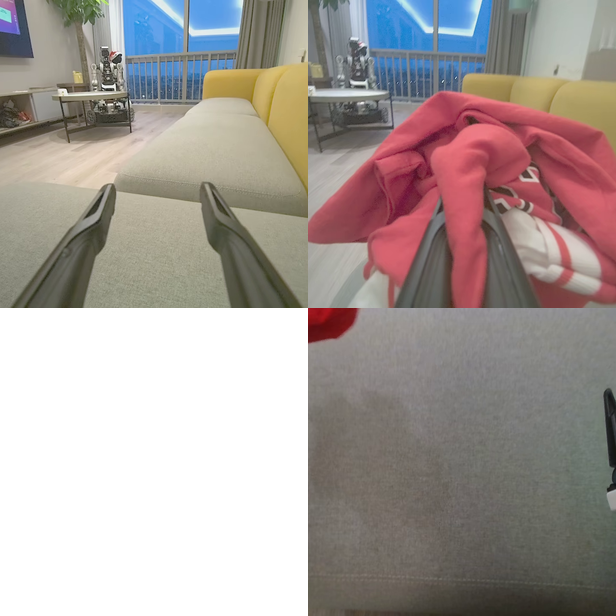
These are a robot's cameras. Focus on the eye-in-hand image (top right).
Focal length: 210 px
The depth of the spot at pixel column 333, row 143 is 6.0 feet.
Comparing the spot at pixel column 353, row 123 and the spot at pixel column 603, row 12, the smaller distance from the camera belongs to the spot at pixel column 603, row 12.
From the camera, the spot at pixel column 344, row 105 is more distant than the spot at pixel column 312, row 203 by 4.1 feet.
The distance separating the spot at pixel column 603, row 12 and the spot at pixel column 353, row 123 is roughly 8.0 feet.
Along the camera's viewing axis, the spot at pixel column 344, row 121 is 7.3 feet out.
